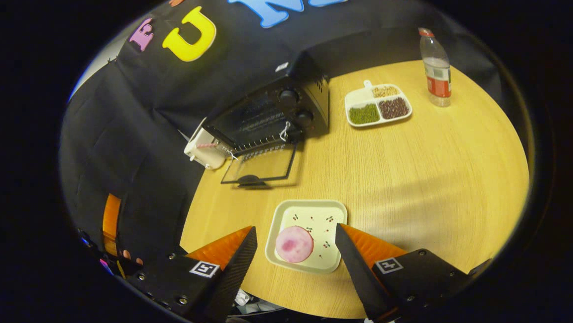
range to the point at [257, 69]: 0.535 m
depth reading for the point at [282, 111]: 0.324 m
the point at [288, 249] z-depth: 0.243 m
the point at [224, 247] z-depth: 0.097 m
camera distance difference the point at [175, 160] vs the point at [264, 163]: 0.677 m
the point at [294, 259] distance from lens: 0.226 m
